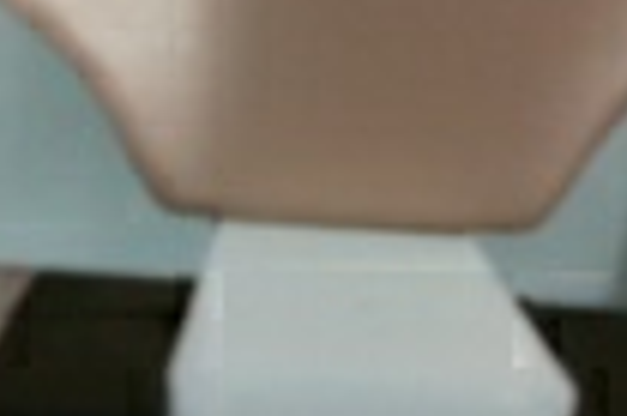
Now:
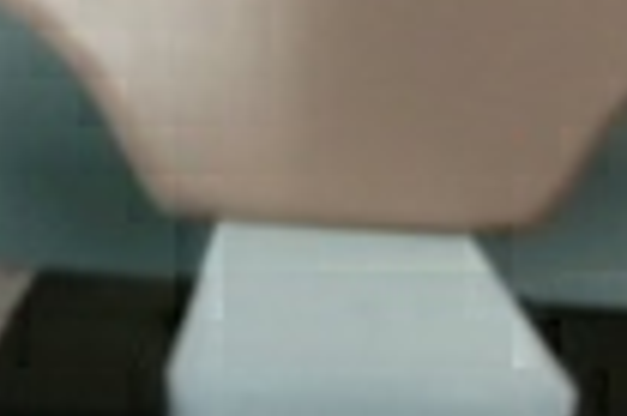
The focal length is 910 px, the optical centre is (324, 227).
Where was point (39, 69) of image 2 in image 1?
out of view
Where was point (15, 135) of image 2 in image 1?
out of view
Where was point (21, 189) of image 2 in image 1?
out of view
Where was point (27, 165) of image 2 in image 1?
out of view
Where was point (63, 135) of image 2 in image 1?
out of view
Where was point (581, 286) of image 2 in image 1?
out of view
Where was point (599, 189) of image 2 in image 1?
out of view
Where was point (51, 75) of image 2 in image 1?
out of view
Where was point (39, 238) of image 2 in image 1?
out of view
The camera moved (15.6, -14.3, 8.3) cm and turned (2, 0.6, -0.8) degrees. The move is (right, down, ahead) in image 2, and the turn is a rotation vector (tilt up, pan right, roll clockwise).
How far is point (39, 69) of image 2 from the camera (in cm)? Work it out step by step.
In image 1: out of view, so can't triangulate
Depth by eye ≈ 12.0 cm
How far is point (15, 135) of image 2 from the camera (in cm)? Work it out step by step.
In image 1: out of view, so can't triangulate
Depth by eye ≈ 12.3 cm
